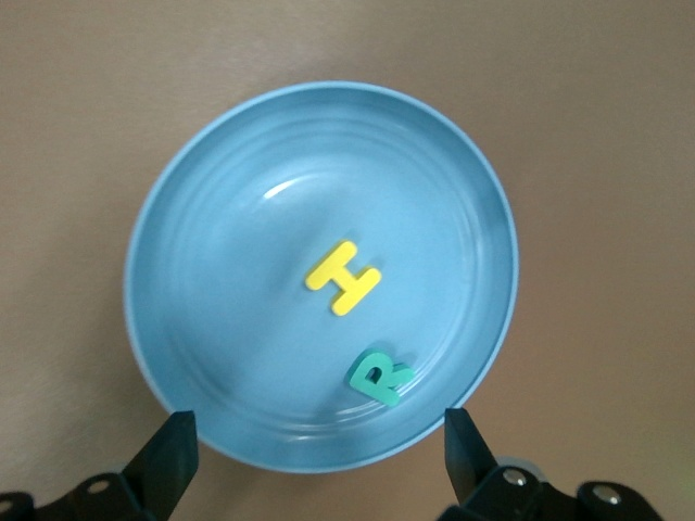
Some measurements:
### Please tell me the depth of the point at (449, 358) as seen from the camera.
24.7 cm.

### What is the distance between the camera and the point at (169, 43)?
18.8 cm.

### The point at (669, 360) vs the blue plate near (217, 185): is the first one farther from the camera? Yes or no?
Yes.

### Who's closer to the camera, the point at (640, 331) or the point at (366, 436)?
The point at (366, 436).

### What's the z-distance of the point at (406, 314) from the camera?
24.0 cm.

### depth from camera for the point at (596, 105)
25.4 cm.

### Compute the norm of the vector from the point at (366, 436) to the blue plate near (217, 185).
15.9 cm.

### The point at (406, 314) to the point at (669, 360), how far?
22.6 cm.

